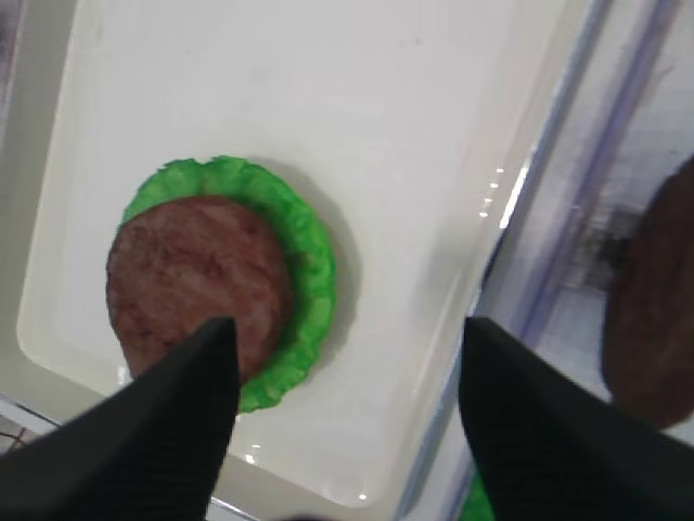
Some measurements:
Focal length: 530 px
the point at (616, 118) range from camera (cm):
22
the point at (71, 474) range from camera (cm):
6
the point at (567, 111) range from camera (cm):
22
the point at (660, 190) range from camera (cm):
20
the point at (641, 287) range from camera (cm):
18
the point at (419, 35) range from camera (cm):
23
